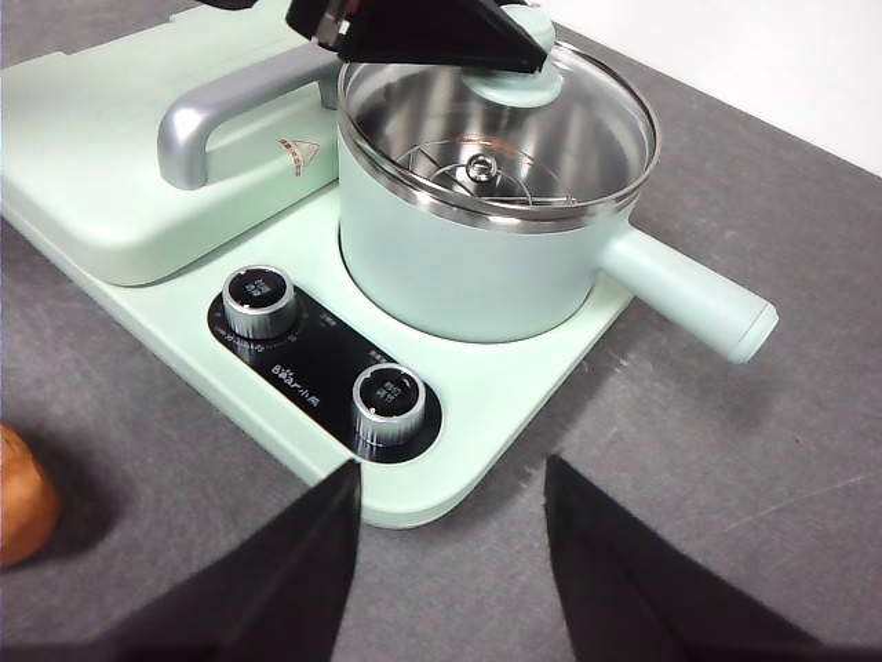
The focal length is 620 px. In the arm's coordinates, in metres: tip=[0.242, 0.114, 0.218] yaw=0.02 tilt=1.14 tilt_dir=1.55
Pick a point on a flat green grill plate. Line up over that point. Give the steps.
Flat green grill plate: at (83, 153)
Going straight down, the gripper lands: below the image
Error right in the image ≈ -0.187 m
Error up in the image ≈ 0.225 m
Image right, in the arm's axes = (cos(yaw), sin(yaw)) = (cos(0.02), sin(0.02)) = (1.000, 0.020)
Image up, in the arm's axes = (-sin(yaw), cos(yaw)) = (-0.020, 1.000)
Move = error right × image right + error up × image up = -0.187 × (1.000, 0.020) + 0.225 × (-0.020, 1.000) = (-0.192, 0.221) m
Target = tip + move = (0.242, 0.114) + (-0.192, 0.221) = (0.050, 0.335) m
Distance to move = √((-0.192)² + 0.221²) = 0.293 m
Already lined up (within 0.02 m)? 0.293 ≥ 0.02, so no
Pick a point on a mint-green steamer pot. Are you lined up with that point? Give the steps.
Mint-green steamer pot: at (455, 269)
Going straight down, the gripper lands: below the image
Error right in the image ≈ 0.008 m
Error up in the image ≈ 0.154 m
Image right, in the arm's axes = (cos(yaw), sin(yaw)) = (cos(0.02), sin(0.02)) = (1.000, 0.020)
Image up, in the arm's axes = (-sin(yaw), cos(yaw)) = (-0.020, 1.000)
Move = error right × image right + error up × image up = 0.008 × (1.000, 0.020) + 0.154 × (-0.020, 1.000) = (0.005, 0.154) m
Target = tip + move = (0.242, 0.114) + (0.005, 0.154) = (0.247, 0.268) m
Distance to move = √(0.005² + 0.154²) = 0.154 m
Lined up (within 0.02 m)? 0.154 ≥ 0.02, so no
